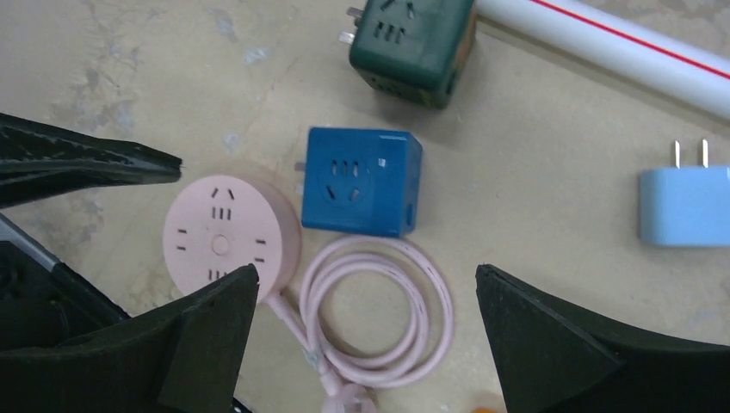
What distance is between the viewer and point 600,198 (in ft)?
0.747

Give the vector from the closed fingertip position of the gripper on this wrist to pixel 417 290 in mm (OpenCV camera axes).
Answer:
(33, 27, 105)

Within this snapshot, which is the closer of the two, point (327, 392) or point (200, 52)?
point (327, 392)

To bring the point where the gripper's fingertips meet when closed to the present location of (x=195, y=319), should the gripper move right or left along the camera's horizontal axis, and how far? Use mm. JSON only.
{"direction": "left", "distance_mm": 44}

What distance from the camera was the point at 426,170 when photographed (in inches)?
10.05

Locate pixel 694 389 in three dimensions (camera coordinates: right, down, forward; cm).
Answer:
(4.5, 2.5, 5.1)

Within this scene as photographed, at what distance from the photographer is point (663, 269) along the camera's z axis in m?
0.220

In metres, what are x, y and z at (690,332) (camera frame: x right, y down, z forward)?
(0.187, 0.071, 0.216)

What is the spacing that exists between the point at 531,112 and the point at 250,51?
0.213 metres

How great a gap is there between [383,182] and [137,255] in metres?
0.247

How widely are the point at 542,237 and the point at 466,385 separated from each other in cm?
11.2

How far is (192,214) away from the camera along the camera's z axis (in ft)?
0.892

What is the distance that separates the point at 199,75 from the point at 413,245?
220 mm

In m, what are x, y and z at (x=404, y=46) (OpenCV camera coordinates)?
(0.017, -0.089, 0.201)

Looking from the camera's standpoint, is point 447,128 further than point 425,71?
Yes

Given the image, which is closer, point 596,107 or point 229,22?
point 596,107

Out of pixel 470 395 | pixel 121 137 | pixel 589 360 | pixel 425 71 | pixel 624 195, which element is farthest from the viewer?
pixel 121 137

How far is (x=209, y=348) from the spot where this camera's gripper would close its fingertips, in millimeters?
63

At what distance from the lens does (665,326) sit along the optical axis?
22.0 cm

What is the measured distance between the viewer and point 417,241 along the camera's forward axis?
0.258m

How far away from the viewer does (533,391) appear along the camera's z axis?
9.9cm

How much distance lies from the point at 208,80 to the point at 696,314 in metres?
0.371

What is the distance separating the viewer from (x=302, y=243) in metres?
0.281

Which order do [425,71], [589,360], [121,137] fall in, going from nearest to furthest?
[589,360]
[425,71]
[121,137]

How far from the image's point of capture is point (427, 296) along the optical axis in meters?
0.258

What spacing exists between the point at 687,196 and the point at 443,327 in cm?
15.6

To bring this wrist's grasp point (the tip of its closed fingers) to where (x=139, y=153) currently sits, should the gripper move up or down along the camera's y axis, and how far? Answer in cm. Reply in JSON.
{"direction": "up", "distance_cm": 4.5}
